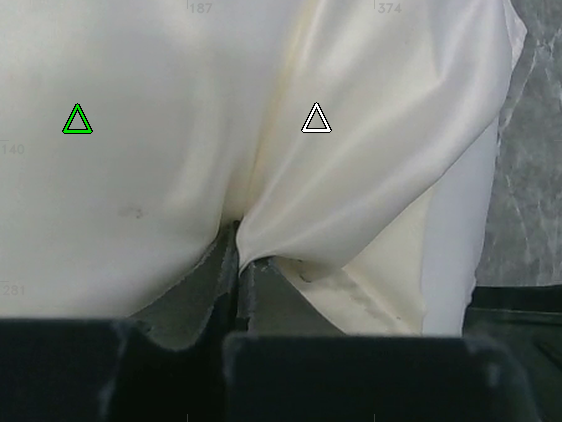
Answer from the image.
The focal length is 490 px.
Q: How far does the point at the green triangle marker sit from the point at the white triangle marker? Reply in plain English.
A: Roughly 75 millimetres in a straight line.
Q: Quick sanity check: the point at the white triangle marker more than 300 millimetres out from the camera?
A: No
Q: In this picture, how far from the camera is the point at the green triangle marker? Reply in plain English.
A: The point at the green triangle marker sits about 148 millimetres away.
